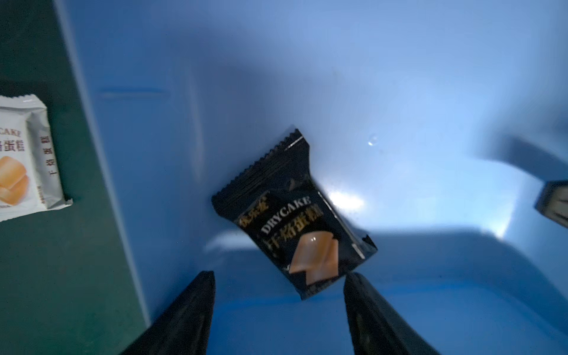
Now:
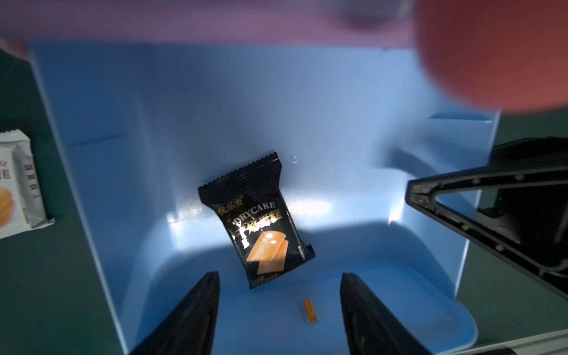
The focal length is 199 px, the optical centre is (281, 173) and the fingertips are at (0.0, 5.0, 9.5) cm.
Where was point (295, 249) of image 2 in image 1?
[348, 248]
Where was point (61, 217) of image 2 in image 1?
[80, 199]
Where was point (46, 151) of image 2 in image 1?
[65, 123]
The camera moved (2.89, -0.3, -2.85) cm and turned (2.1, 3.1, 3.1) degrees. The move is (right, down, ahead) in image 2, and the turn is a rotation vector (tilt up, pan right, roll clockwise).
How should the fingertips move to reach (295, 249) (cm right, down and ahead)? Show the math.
Match in image 1: (348, 248)
Lens distortion: small
Corrected for the turn = (348, 248) rotated by (-2.1, -3.1, -3.1) degrees = (341, 252)
Parallax in x = 341 - 295 = 46 px
Pixels from centre = 341 - 281 = 60 px
Depth = (focal length · move right - pixels from centre · move ahead) / parallax = (199 · 2.89 - 60 · (-2.85)) / 46 = (575.11 - (-171)) / 46 = 746.11 / 46 = 16.2 cm
Right of the camera ≈ 1.1 cm
Down from the camera ≈ 5.7 cm
From the fingertips = (right, down, depth) - fingertips = (1.1, 5.7, 16.2) - (0.0, 5.0, 9.5) = (1.1, 0.7, 6.7) cm
Would closing now pinch that exact spot? no
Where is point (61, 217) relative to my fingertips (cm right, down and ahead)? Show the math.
Match in image 1: (80, 199)
Lens distortion: small
Corrected for the turn = (80, 199) rotated by (-2.1, -3.1, -3.1) degrees = (58, 220)
Parallax in x = 58 - 61 = -3 px, too small to triangulate
Depth by eye ≈ 18.0 cm
Right of the camera ≈ -19.9 cm
Down from the camera ≈ 3.8 cm
From the fingertips = (right, down, depth) - fingertips = (-19.9, 3.8, 18.0) - (0.0, 5.0, 9.5) = (-19.9, -1.2, 8.5) cm
Would closing now pinch that exact spot? no
